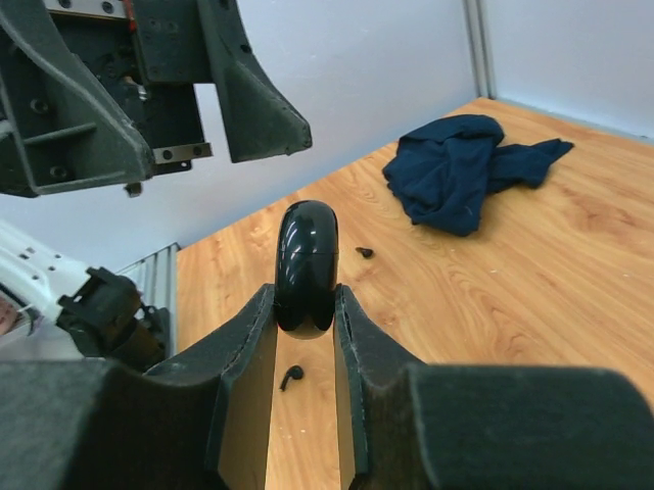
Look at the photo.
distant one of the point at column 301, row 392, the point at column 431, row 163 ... The point at column 431, row 163
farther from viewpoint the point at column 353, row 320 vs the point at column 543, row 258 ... The point at column 543, row 258
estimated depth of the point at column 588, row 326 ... 371mm
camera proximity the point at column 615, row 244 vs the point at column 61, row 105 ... The point at column 61, row 105
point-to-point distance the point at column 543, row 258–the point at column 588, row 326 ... 101mm
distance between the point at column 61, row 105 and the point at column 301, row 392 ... 352mm
